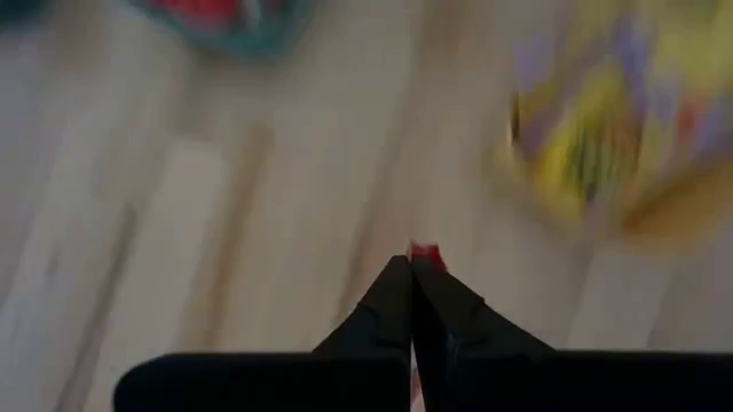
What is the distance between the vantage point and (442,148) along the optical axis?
0.221 meters

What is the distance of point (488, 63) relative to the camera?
0.220 meters

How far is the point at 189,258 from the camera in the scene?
0.741 ft

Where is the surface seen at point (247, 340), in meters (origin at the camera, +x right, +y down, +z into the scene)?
(-0.073, 0.079, 0.224)

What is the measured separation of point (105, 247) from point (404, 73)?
0.698 ft

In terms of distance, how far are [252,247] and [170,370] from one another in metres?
0.196

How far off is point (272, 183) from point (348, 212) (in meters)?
0.050

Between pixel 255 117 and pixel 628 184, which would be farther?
pixel 255 117

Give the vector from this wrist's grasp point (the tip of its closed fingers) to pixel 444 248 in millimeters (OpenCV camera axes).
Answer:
(35, 4, 110)

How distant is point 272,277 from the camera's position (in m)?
0.224

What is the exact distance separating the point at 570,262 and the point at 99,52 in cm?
31.7

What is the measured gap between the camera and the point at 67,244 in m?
0.229

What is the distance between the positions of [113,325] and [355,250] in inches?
6.19

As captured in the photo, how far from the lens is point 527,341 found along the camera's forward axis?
0.195ft

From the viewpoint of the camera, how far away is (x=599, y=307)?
0.707ft

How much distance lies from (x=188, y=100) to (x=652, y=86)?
0.242 meters

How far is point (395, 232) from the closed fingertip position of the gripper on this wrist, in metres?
0.112

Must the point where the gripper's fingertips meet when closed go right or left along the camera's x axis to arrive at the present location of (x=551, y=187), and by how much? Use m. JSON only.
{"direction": "right", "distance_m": 0.074}

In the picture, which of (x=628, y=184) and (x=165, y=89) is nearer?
(x=628, y=184)

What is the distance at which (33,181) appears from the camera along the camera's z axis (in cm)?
23.1

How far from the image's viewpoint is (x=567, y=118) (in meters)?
0.165

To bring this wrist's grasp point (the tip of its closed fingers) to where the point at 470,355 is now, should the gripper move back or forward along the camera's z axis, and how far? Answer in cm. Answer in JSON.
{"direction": "back", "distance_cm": 5.3}

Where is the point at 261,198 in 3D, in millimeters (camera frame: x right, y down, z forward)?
(-65, -7, 225)

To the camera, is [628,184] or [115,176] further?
[115,176]

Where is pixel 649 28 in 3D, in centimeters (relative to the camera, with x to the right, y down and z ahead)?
(12.6, -8.1, 16.4)
